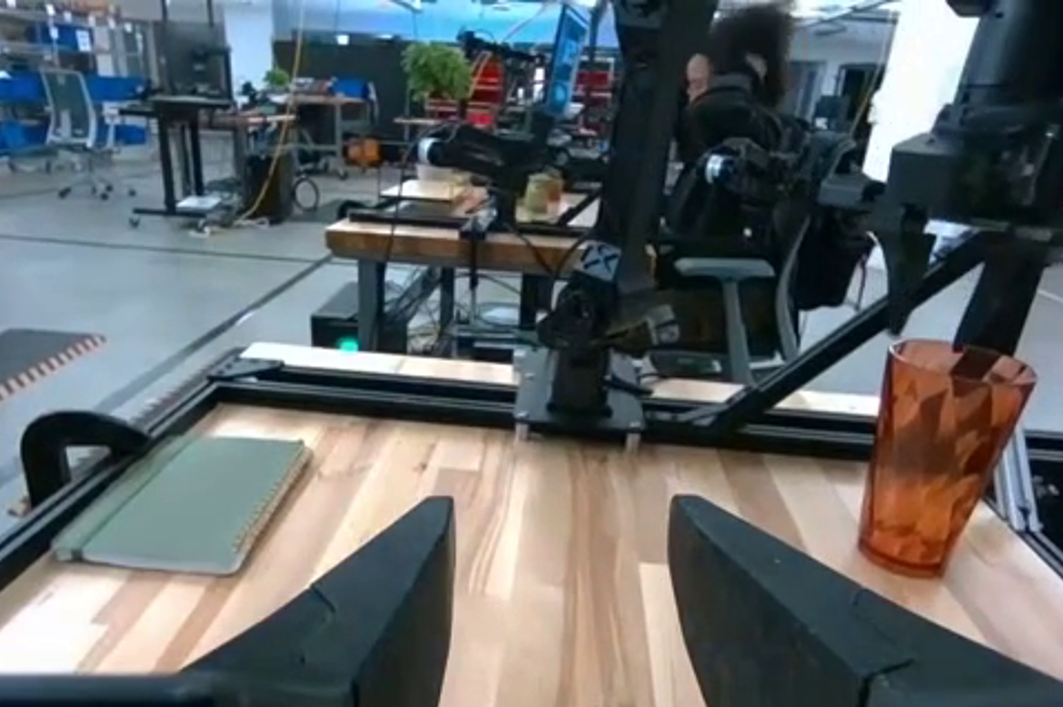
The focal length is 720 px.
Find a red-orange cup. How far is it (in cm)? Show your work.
Location: (941, 454)
Opposite edges: (920, 576), (966, 347)
Apparent size = sqrt((966 - 920)^2 + (576 - 347)^2) = 234 px
Physical size ≈ 16.9 cm
Depth = focal length * physical size / apparent size = 720 * 16.9 / 234 = 52.0 cm
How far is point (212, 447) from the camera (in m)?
0.614
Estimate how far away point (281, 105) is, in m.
5.350
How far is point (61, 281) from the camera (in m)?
4.023
